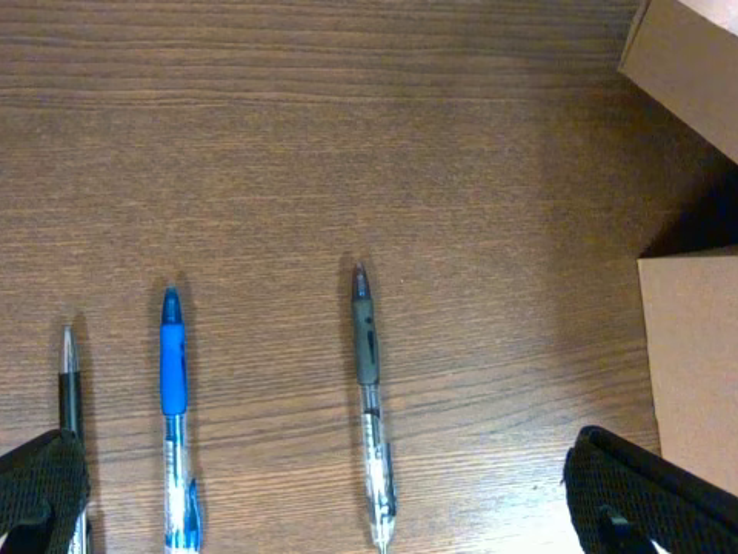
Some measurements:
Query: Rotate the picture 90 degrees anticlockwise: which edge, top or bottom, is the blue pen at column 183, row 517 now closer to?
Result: bottom
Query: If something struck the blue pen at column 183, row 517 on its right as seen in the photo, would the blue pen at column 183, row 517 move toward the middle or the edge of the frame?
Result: the edge
